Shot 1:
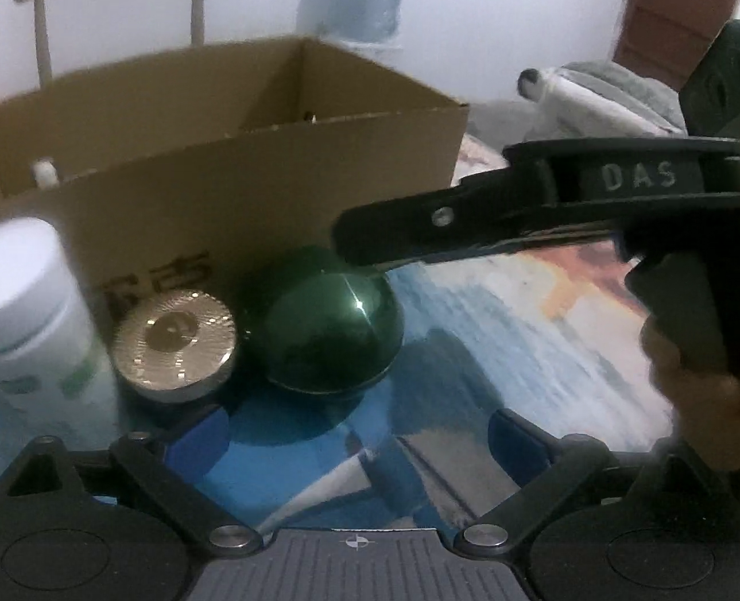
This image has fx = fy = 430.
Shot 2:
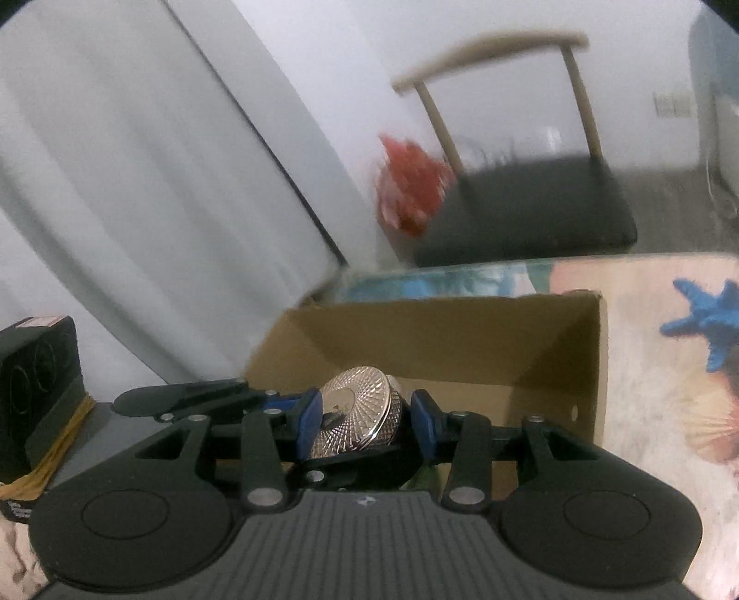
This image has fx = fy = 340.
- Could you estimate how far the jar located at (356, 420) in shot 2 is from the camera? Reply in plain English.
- Maybe 12.7cm.
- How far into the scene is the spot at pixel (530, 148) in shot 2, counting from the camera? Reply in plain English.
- That's 122.7cm.
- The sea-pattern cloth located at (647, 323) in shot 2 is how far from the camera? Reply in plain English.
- 24.0cm, roughly.
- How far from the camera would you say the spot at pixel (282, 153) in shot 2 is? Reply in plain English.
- Its depth is about 115.3cm.
